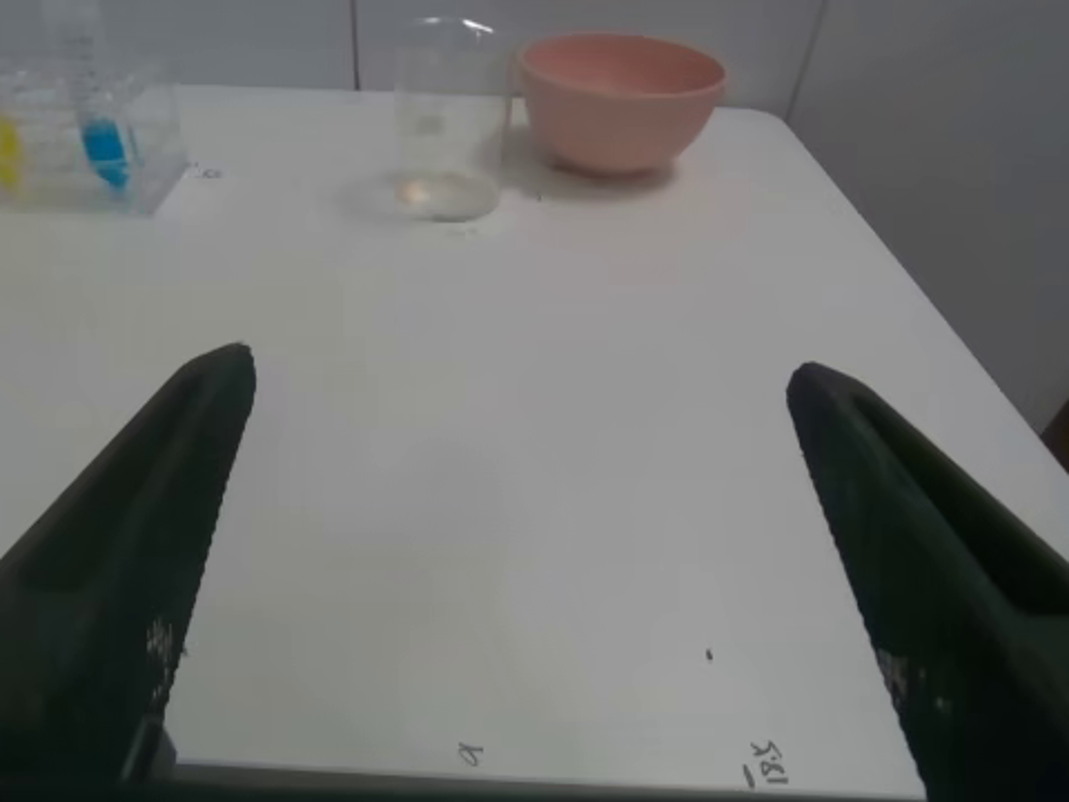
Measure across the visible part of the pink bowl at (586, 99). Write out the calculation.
Actual span: about 12.6 cm
Edge pixels: (526, 104), (716, 104)
Span in the image = 716 - 526 = 190 px
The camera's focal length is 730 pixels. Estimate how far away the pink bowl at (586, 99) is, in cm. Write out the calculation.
Distance from the camera = focal length * actual span / span in the image = 730 * 12.6 / 190 = 48.4 cm
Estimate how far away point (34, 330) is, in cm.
37.5
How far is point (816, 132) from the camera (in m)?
0.671
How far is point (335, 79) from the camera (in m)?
0.658
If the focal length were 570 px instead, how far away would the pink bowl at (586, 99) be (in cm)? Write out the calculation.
Distance from the camera = focal length * actual span / span in the image = 570 * 12.6 / 190 = 37.8 cm
